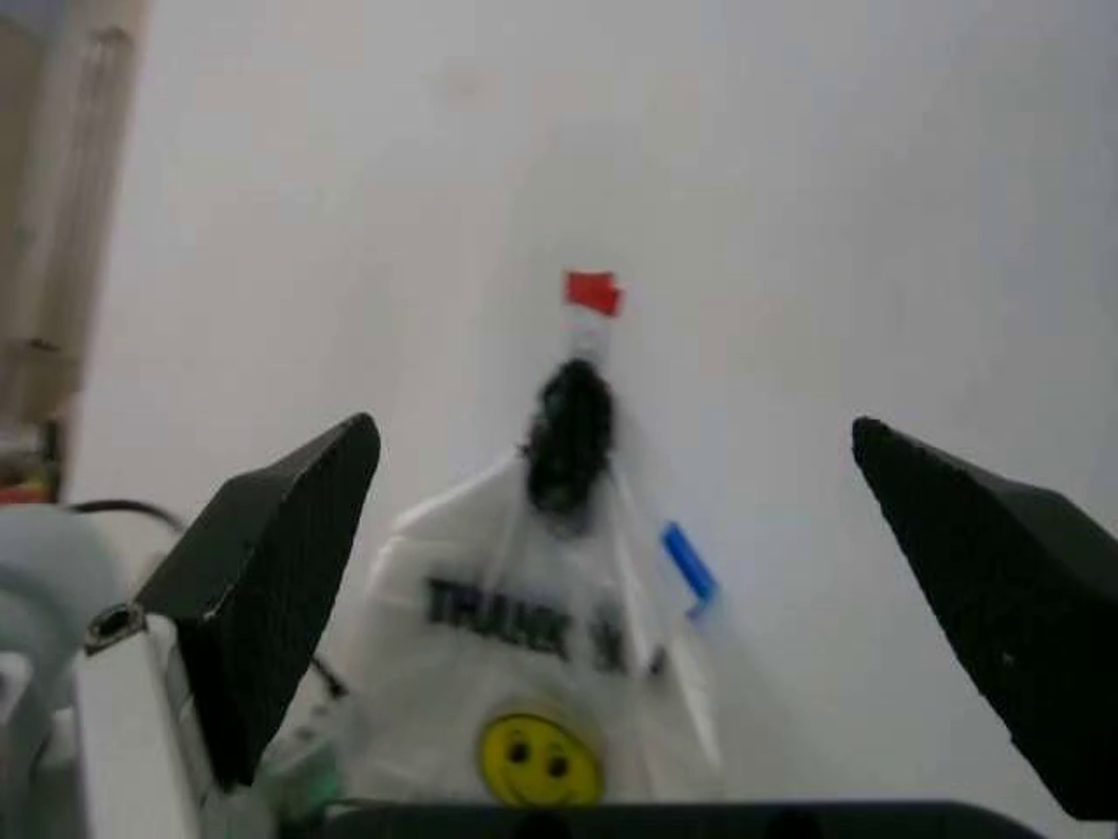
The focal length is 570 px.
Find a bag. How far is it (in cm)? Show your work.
Location: (526, 672)
Edges: (361, 626), (695, 632)
Span in pixels = √((695 - 361)² + (632 - 626)²) = 334 px
Actual span ≈ 31.4 cm
Distance = focal length × actual span / span in pixels = 570 × 31.4 / 334 = 53.6 cm
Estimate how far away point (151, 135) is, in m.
0.92
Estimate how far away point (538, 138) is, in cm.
61.8
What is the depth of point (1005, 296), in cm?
43.2
